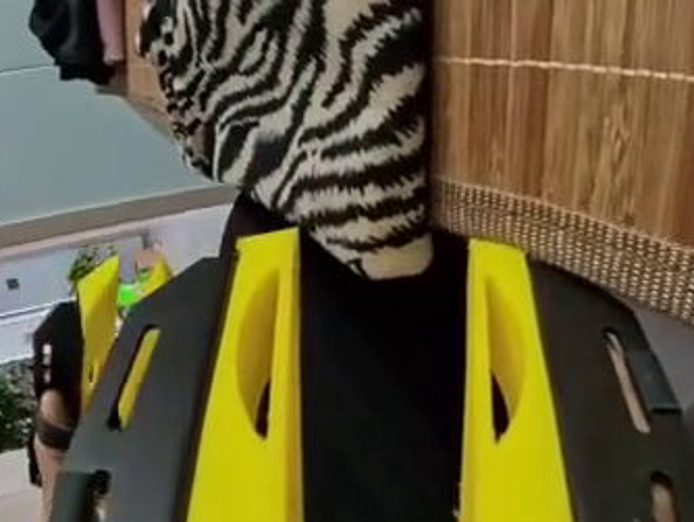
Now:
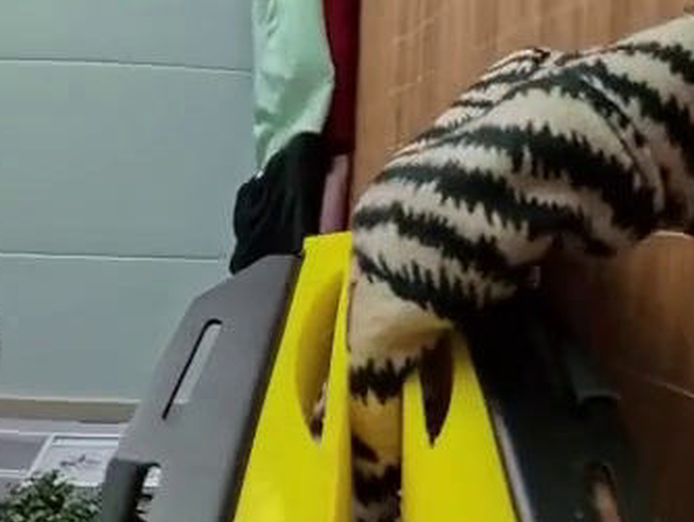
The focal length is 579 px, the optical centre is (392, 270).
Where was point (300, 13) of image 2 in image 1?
out of view
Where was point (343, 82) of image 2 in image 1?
out of view
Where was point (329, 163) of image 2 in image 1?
out of view
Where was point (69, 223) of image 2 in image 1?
out of view
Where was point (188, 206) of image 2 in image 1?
[6, 16]
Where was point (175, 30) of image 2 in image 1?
out of view
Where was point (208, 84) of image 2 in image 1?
out of view
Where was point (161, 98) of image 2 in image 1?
out of view
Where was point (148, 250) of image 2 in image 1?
out of view
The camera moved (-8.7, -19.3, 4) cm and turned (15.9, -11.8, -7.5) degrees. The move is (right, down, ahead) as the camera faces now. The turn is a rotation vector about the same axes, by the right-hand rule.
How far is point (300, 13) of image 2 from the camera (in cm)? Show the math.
In image 1: out of view, so can't triangulate
Estimated depth ≈ 70.0 cm
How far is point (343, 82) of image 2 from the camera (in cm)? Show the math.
In image 1: out of view, so can't triangulate
Estimated depth ≈ 67.8 cm
